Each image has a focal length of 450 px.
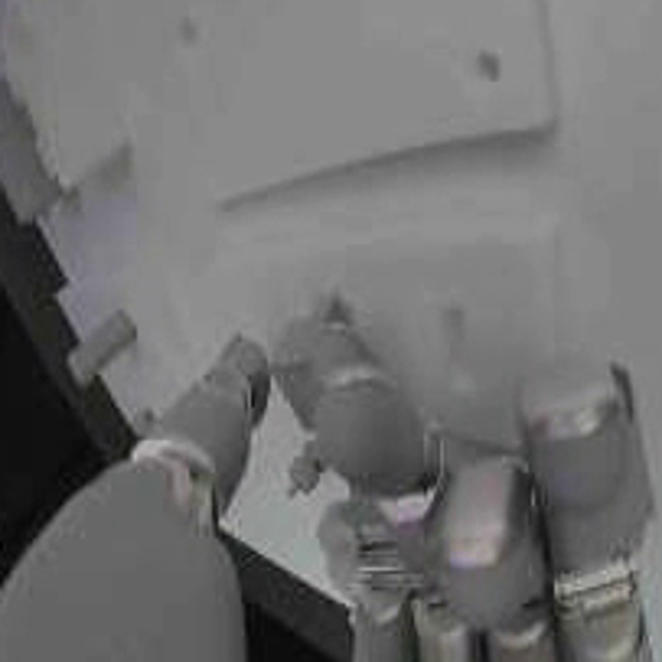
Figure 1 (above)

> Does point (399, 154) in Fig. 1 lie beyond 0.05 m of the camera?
Yep
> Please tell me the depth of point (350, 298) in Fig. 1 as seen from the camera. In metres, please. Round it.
About 0.12 m
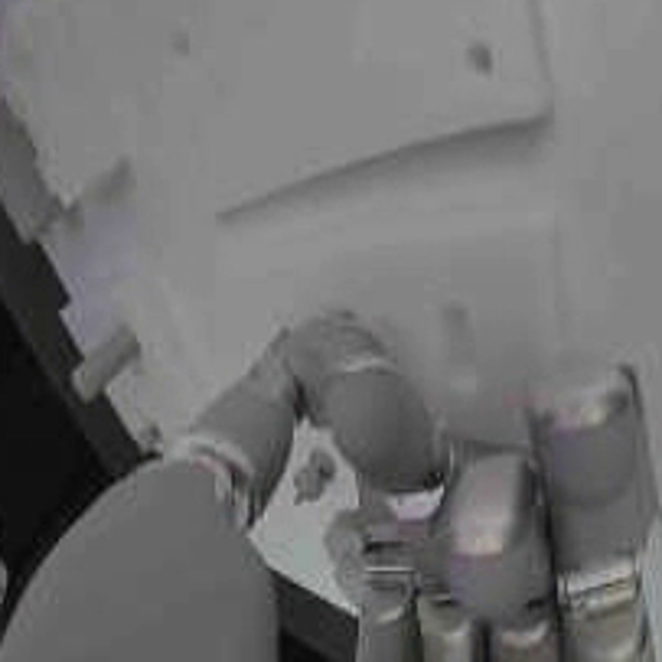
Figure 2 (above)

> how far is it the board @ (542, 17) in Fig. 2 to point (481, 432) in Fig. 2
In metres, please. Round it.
About 0.08 m
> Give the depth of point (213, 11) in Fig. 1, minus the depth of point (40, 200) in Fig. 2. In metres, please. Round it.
-0.10 m
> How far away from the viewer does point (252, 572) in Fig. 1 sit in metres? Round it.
About 0.43 m
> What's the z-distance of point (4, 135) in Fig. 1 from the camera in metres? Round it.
About 0.19 m
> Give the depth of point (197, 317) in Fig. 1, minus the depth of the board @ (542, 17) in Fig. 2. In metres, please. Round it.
0.12 m
